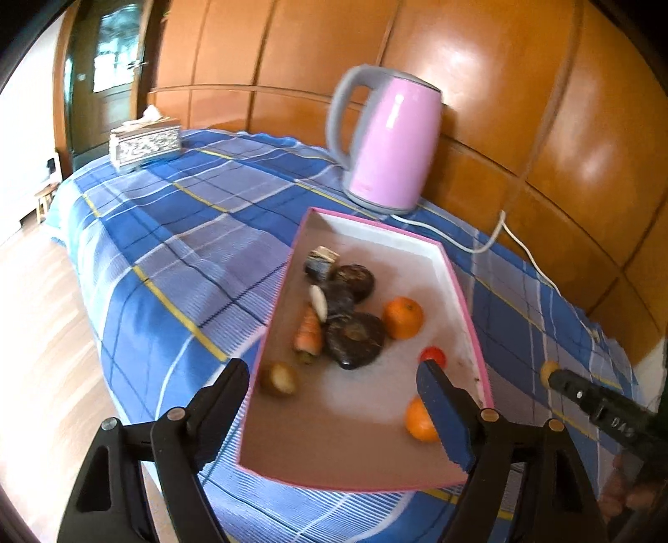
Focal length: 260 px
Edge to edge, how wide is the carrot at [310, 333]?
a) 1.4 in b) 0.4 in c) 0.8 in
c
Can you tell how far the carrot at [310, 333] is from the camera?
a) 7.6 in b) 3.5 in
a
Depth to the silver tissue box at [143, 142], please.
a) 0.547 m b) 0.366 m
b
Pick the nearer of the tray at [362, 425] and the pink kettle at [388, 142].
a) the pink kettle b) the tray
b
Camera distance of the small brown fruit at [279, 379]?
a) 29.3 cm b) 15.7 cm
b
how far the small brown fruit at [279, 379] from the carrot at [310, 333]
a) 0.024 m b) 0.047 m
b
